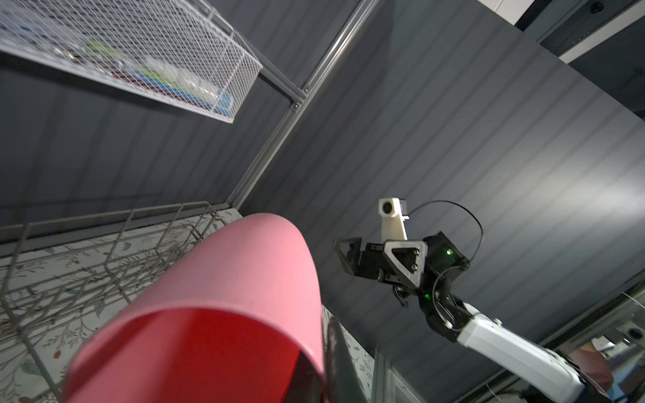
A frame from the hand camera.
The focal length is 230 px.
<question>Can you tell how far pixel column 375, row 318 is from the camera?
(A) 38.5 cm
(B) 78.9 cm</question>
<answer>B</answer>
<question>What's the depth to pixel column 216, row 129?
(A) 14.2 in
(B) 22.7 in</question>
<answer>B</answer>
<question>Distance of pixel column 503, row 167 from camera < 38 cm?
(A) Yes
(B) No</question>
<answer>B</answer>
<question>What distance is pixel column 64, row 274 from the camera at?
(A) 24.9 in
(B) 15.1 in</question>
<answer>B</answer>
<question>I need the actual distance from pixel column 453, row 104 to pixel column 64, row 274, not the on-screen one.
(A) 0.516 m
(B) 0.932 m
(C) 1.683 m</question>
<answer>B</answer>
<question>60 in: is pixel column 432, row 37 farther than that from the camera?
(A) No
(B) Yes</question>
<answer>A</answer>
